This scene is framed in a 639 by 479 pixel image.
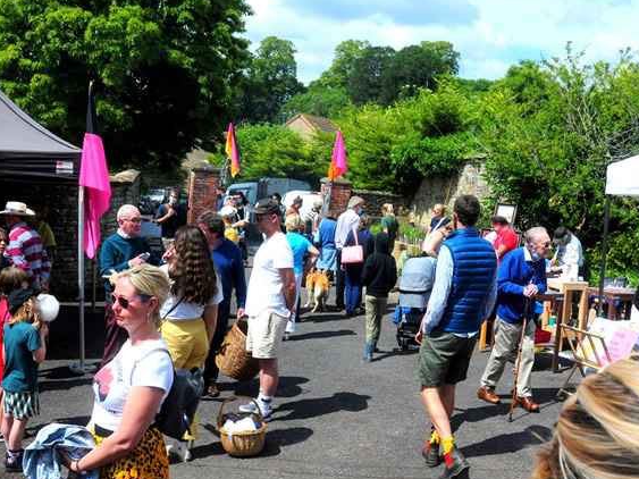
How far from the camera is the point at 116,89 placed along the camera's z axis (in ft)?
58.8

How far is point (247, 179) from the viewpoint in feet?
151

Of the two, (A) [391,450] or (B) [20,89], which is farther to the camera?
(B) [20,89]

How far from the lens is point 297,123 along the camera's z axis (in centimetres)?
6337

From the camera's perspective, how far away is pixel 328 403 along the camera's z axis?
631cm

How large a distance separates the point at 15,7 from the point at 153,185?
21221mm

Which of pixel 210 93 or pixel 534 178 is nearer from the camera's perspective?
pixel 534 178

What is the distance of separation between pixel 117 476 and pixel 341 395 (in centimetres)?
429

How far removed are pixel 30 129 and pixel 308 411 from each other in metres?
5.08

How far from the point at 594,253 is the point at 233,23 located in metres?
13.7

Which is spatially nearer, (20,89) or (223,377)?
(223,377)

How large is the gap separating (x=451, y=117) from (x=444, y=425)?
16.1 meters

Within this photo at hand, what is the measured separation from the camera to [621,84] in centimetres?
1273

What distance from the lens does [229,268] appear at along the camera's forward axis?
19.2 feet

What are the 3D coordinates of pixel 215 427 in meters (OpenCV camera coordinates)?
(-0.93, 1.67, 5.59)

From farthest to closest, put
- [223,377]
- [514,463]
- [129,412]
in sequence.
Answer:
1. [223,377]
2. [514,463]
3. [129,412]

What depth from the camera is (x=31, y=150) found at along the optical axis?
23.7 feet

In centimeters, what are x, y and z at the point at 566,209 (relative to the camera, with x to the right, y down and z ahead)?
(512, -62, 1262)

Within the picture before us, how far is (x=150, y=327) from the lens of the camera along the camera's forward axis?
2.74 metres

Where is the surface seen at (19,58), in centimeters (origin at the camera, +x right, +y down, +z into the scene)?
(-808, -489, 1750)

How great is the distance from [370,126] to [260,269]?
16295 mm

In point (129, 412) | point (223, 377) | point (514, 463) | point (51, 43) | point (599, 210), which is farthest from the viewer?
point (51, 43)

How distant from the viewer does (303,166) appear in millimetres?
40839
